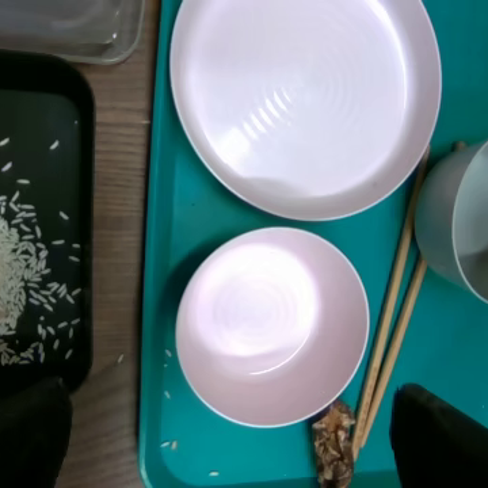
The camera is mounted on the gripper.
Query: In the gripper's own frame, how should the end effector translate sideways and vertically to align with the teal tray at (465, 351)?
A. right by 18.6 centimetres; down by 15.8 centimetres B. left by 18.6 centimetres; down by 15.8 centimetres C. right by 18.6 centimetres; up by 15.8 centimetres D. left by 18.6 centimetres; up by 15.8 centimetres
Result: A
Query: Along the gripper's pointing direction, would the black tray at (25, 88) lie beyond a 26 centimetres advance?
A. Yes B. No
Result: B
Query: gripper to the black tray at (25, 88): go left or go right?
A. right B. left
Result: B
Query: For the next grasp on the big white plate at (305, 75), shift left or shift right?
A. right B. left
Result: A
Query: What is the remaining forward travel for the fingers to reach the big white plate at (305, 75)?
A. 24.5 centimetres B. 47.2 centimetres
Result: A
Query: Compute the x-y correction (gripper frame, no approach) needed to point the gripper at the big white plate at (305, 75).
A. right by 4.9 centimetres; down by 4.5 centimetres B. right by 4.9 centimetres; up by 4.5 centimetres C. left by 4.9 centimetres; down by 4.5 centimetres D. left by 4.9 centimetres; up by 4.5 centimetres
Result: B
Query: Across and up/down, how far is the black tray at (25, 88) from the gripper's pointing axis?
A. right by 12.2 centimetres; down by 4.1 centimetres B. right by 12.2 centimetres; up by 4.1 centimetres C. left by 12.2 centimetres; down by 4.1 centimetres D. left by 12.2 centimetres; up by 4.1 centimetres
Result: D
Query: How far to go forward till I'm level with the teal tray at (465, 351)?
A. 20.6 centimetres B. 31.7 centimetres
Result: A
